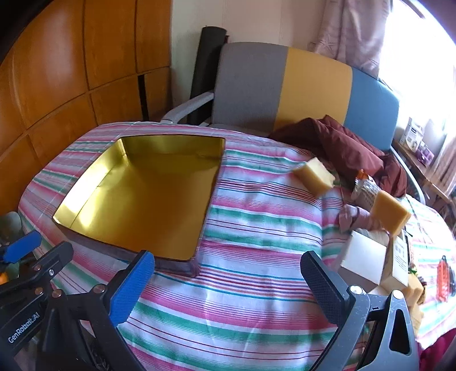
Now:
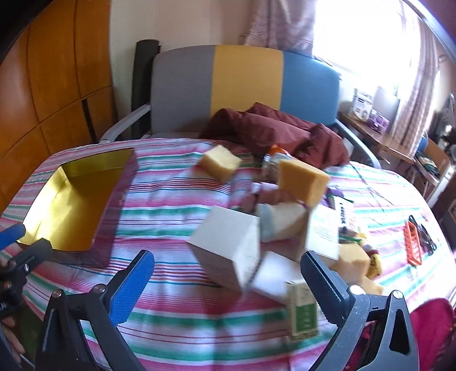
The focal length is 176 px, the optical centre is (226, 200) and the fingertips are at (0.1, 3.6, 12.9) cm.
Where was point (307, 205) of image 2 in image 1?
[391, 236]
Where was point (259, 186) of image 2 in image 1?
[355, 210]
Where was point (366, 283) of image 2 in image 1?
[415, 308]
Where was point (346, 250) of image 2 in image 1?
[411, 279]
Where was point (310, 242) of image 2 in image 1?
[393, 269]
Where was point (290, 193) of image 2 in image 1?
[379, 221]
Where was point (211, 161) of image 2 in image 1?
[312, 174]
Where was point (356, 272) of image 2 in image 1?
[414, 298]
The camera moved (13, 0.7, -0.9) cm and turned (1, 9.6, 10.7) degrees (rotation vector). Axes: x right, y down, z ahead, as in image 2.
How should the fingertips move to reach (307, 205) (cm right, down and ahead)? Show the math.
Match in image 1: (391, 236)
Lens distortion: too large to triangulate
Estimated depth ~ 24.8 cm
Right of the camera ~ 12.2 cm
Down from the camera ~ 0.8 cm
From the fingertips = (right, down, depth) - fingertips = (12.2, 0.8, 24.8) - (0.1, 3.6, 12.9) = (12.1, -2.8, 11.9) cm
Between the fingers? no
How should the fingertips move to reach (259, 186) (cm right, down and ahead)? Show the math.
Match in image 1: (355, 210)
Lens distortion: too large to triangulate
Estimated depth ~ 30.1 cm
Right of the camera = (x - centre x) * depth / focal length = (259 - 226) * 30.1 / 176 = 5.6 cm
Down from the camera = (y - centre y) * depth / focal length = (186 - 200) * 30.1 / 176 = -2.4 cm
From the fingertips = (right, down, depth) - fingertips = (5.6, -2.4, 30.1) - (0.1, 3.6, 12.9) = (5.5, -6.0, 17.2) cm
Between the fingers? no
